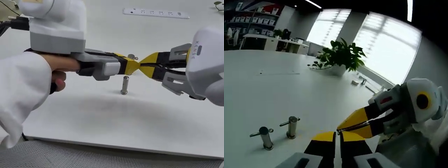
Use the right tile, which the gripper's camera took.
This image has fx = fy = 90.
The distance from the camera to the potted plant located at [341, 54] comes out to 82.7 cm.
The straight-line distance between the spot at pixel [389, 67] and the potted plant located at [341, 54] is 185.7 cm.
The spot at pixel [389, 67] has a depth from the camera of 210.3 cm.
